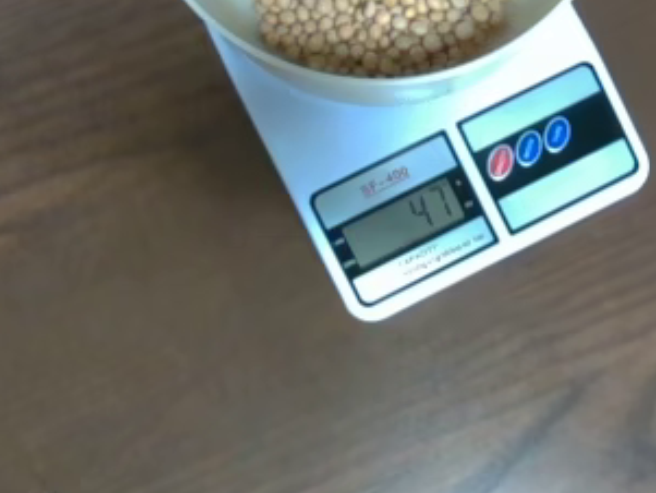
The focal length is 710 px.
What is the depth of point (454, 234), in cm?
31.4
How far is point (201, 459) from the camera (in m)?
0.318
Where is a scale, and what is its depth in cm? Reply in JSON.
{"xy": [434, 184], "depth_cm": 31.3}
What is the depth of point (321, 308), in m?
0.326
